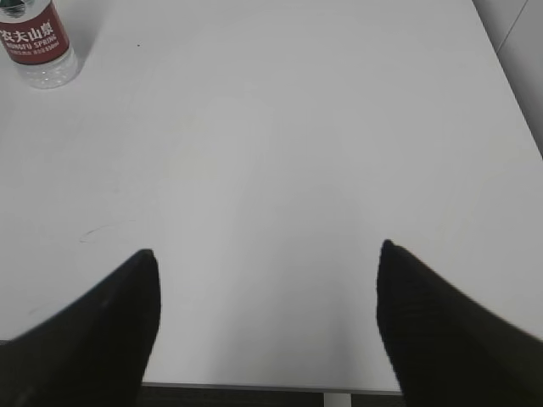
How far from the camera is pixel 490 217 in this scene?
37.6 cm

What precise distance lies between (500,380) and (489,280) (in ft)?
1.03

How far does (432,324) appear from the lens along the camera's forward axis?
3.46 inches

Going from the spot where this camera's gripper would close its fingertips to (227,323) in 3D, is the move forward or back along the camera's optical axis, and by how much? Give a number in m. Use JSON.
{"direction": "forward", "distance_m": 0.187}

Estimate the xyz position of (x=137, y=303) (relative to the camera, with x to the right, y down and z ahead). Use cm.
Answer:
(-3.2, 2.8, 10.0)

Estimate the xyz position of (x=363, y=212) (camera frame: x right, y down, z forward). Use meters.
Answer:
(0.081, 0.022, 0.371)

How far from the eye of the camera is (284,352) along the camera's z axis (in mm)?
299

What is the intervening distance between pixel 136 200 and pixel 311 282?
167 mm

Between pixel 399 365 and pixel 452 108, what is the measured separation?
40.7 centimetres

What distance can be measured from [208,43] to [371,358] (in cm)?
38.1

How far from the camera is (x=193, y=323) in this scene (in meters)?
0.31

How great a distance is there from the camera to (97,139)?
40.2 cm

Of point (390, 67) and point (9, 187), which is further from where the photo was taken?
point (390, 67)

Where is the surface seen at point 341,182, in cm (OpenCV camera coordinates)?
(6.4, -0.5, 38.8)

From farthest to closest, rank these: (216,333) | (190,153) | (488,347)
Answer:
(190,153), (216,333), (488,347)

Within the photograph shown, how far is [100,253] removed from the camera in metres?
0.33

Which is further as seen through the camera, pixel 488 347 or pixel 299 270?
pixel 299 270

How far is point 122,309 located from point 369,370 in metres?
0.25

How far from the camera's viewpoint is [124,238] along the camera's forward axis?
34.3 cm

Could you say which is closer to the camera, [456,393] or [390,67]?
[456,393]

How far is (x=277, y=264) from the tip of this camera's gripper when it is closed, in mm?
219

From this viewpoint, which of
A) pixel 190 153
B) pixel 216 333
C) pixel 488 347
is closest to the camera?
pixel 488 347

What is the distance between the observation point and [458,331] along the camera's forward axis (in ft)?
0.26

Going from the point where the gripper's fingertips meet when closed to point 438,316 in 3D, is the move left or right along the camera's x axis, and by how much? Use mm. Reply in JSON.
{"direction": "right", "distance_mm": 35}

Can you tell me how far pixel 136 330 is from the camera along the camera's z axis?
3.95 inches

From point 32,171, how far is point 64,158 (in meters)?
0.03

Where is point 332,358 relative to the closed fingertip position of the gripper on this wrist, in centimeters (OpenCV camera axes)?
(4.3, 9.6, 17.7)
